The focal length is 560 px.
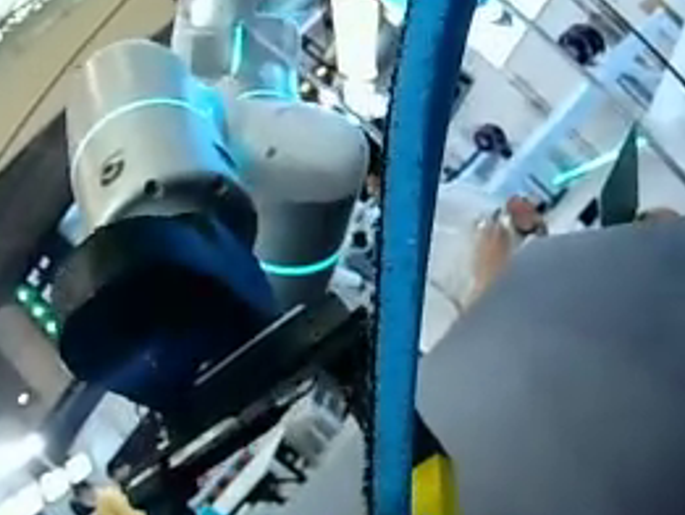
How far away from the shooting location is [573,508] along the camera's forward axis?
29.2 centimetres

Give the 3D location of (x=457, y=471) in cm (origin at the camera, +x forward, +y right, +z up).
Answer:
(48.7, 10.7, -20.1)

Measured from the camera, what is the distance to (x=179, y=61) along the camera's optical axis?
0.355 metres

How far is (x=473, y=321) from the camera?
904 millimetres

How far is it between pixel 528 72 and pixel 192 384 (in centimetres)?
467.4

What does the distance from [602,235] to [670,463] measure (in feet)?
1.502

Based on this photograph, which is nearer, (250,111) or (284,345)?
(284,345)

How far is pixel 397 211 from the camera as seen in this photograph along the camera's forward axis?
7.2 centimetres

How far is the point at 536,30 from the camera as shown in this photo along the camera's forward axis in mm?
1292

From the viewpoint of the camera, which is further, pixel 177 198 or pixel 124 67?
pixel 124 67

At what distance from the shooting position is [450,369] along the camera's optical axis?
2.598 feet

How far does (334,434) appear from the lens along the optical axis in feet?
8.497

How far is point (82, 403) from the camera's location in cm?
632.0

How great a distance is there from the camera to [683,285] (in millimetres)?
381

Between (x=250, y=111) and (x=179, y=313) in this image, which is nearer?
(x=179, y=313)

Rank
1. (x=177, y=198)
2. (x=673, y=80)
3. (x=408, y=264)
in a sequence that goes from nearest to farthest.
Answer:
(x=408, y=264), (x=177, y=198), (x=673, y=80)

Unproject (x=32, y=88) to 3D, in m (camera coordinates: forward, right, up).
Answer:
(5.365, -3.504, 1.959)

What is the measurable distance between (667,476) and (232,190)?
0.274 metres

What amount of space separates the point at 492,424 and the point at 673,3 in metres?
1.702

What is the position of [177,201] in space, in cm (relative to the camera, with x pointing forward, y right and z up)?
(25.8, -8.0, 2.8)

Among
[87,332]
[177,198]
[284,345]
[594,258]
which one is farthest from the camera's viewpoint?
[594,258]

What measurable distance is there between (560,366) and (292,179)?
0.300 m

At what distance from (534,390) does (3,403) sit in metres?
7.118
